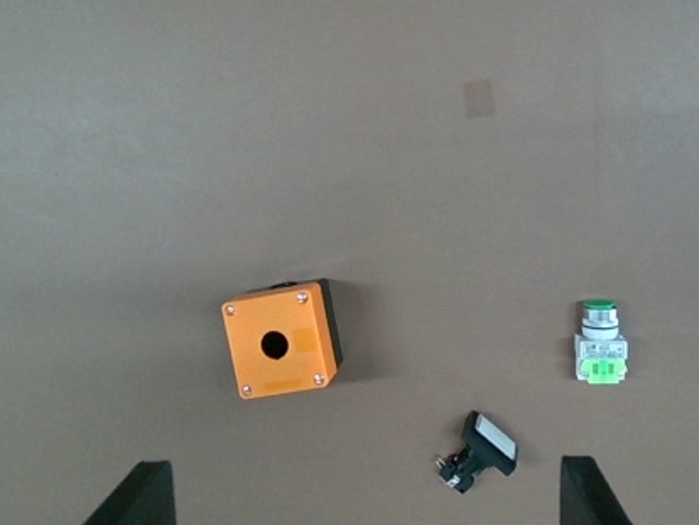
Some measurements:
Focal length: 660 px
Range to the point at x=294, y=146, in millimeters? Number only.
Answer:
556
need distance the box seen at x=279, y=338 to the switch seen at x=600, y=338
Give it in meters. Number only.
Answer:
0.253
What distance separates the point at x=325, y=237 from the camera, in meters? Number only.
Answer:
0.561
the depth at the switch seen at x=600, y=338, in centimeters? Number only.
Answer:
50.5
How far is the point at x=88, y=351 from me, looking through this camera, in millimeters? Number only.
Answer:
616
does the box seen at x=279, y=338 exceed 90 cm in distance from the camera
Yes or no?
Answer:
No
